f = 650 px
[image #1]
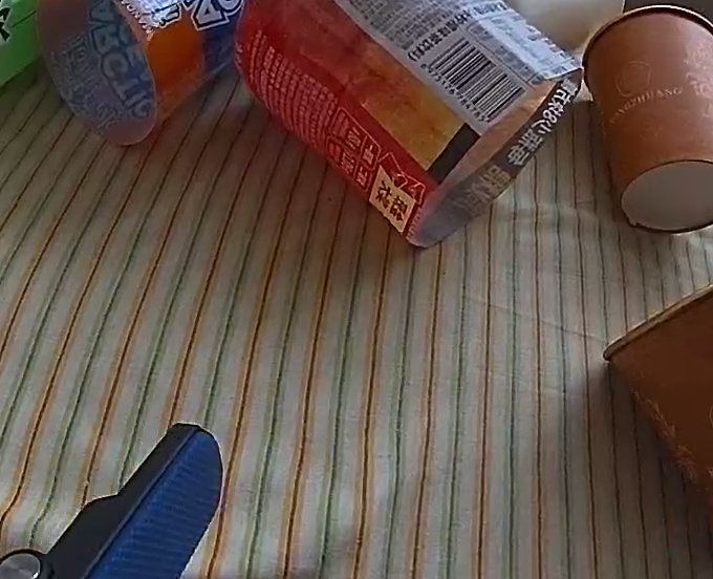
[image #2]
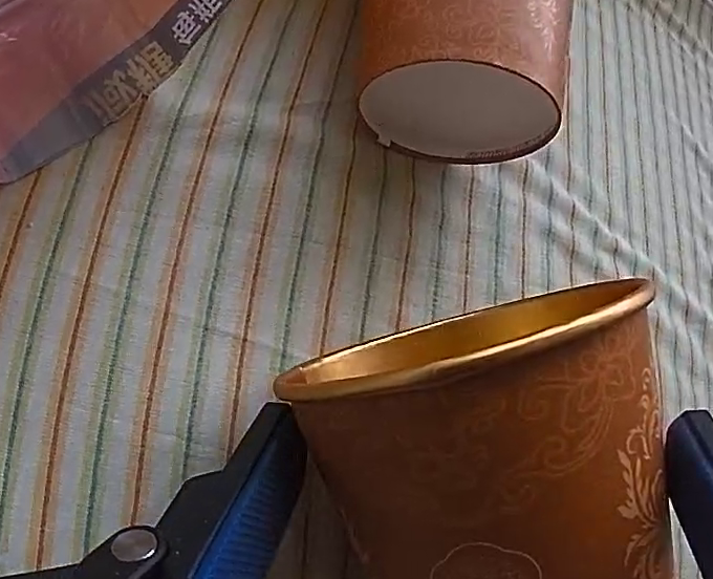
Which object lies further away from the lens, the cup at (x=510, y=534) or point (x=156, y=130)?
point (x=156, y=130)
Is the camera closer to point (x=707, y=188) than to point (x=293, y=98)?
no
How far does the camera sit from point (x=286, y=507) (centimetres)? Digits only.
10.7
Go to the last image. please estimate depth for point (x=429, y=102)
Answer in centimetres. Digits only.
14.9
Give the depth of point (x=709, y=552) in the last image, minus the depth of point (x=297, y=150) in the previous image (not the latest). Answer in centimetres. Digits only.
-15.1
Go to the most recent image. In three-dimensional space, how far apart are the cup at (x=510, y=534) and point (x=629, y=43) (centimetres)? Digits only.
23.8
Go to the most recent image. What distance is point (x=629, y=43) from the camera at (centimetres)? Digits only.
24.9
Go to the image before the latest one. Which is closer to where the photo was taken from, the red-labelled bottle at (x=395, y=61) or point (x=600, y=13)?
red-labelled bottle at (x=395, y=61)
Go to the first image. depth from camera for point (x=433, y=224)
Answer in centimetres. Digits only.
19.8
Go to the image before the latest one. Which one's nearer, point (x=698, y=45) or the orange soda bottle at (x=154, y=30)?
orange soda bottle at (x=154, y=30)
